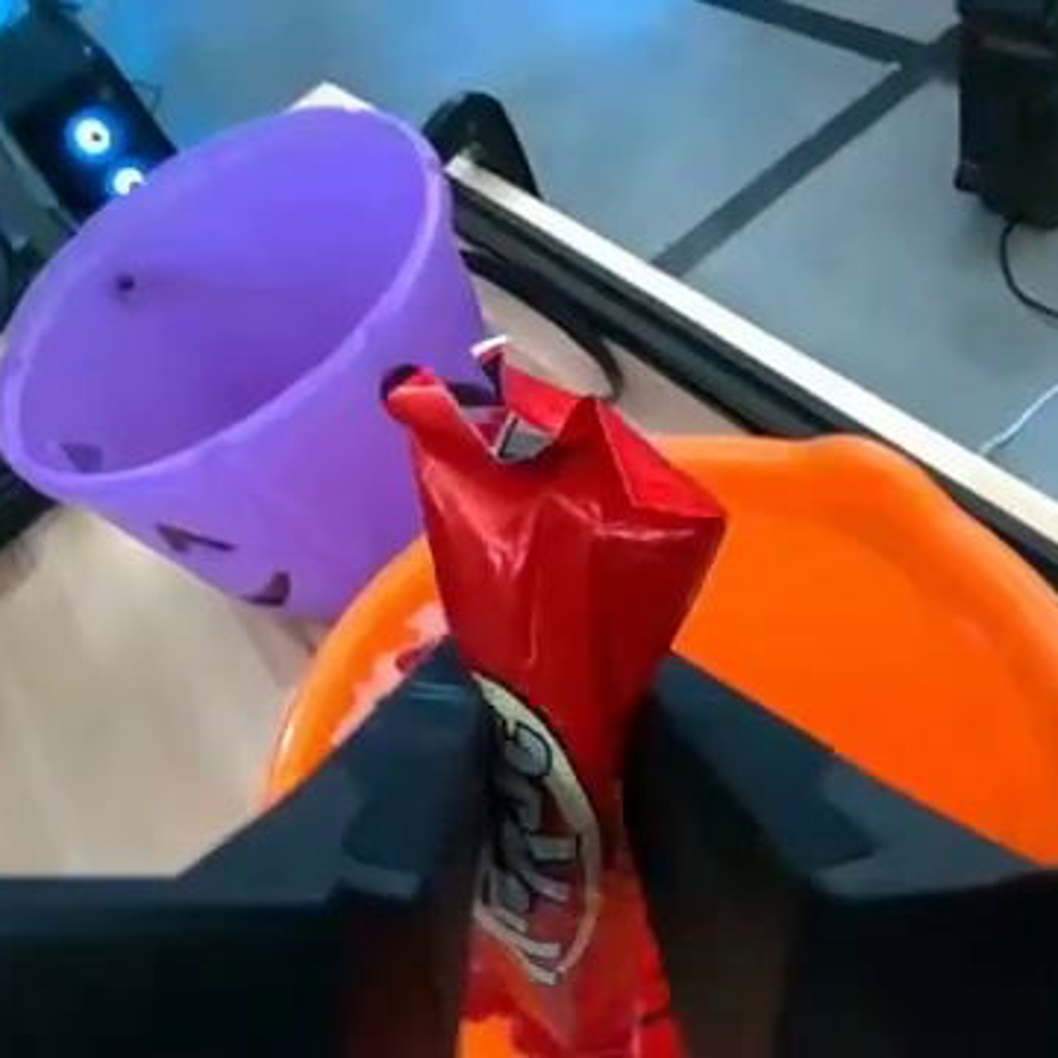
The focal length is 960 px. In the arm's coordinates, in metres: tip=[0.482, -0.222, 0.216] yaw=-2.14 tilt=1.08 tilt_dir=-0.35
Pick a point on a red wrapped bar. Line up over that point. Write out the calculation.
Red wrapped bar: at (556, 662)
Spot straight below the gripper: (571, 686)
Gap right in the picture: about 0.006 m
Gap up in the picture: about -0.011 m, after correcting for the viewing angle (in raw pixels, the point is above the landing spot)
Picture right, in the arm's axes = (cos(yaw), sin(yaw)) = (cos(-2.14), sin(-2.14)) = (-0.539, -0.842)
Picture up, in the arm's axes = (-sin(yaw), cos(yaw)) = (0.842, -0.539)
Move = gap right * picture right + gap up * picture up = 0.006 * (-0.539, -0.842) + (-0.011) * (0.842, -0.539) = (-0.012, 0.001) m
New position = tip + move = (0.482, -0.222) + (-0.012, 0.001) = (0.470, -0.221) m
Distance to move = sqrt((-0.012)^2 + 0.001^2) = 0.012 m
Lined up to begin with (within 0.02 m)? 0.012 < 0.02, so yes
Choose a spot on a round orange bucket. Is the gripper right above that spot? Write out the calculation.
Round orange bucket: at (953, 630)
Spot straight below the gripper: (571, 686)
Gap right in the picture: about 0.054 m
Gap up in the picture: about 0.050 m
Picture right, in the arm's axes = (cos(yaw), sin(yaw)) = (cos(-2.14), sin(-2.14)) = (-0.539, -0.842)
Picture up, in the arm's axes = (-sin(yaw), cos(yaw)) = (0.842, -0.539)
Move = gap right * picture right + gap up * picture up = 0.054 * (-0.539, -0.842) + 0.050 * (0.842, -0.539) = (0.013, -0.072) m
New position = tip + move = (0.482, -0.222) + (0.013, -0.072) = (0.495, -0.294) m
Distance to move = sqrt(0.013^2 + (-0.072)^2) = 0.073 m
Lined up (within 0.02 m)? 0.073 >= 0.02, so no
